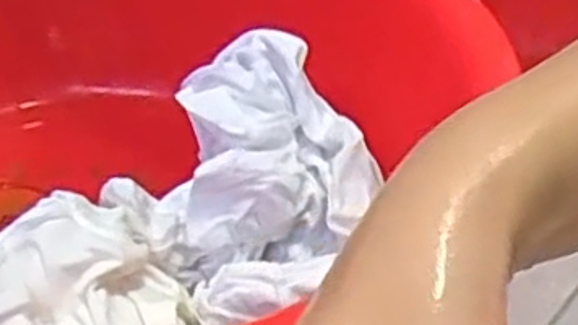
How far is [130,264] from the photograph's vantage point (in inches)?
17.00

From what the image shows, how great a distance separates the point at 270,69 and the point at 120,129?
0.904ft

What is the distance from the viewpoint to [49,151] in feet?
2.402

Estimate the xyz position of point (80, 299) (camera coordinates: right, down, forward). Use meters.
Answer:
(-0.093, 0.061, 0.413)

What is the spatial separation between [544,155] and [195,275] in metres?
0.272

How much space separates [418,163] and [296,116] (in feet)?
0.753

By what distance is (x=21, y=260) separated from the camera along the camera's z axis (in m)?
0.415

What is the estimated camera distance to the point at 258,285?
44.4 centimetres

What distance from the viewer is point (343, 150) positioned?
0.479 metres

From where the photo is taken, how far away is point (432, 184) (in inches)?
10.22

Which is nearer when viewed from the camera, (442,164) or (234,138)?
(442,164)

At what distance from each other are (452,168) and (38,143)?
524mm

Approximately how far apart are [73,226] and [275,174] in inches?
4.16

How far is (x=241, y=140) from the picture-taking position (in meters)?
0.478

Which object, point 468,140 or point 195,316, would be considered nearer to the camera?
point 468,140

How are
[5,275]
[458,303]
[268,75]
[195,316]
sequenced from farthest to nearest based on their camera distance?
[268,75]
[195,316]
[5,275]
[458,303]

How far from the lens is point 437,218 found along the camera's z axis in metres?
0.253

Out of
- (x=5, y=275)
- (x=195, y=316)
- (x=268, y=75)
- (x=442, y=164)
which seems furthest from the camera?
(x=268, y=75)

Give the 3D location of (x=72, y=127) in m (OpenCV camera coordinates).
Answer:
(-0.170, -0.027, 0.731)

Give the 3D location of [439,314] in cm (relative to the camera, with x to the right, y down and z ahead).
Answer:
(3.7, 3.8, 23.4)

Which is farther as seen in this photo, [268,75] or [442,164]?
[268,75]

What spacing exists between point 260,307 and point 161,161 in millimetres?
329

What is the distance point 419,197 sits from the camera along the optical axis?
0.258 meters
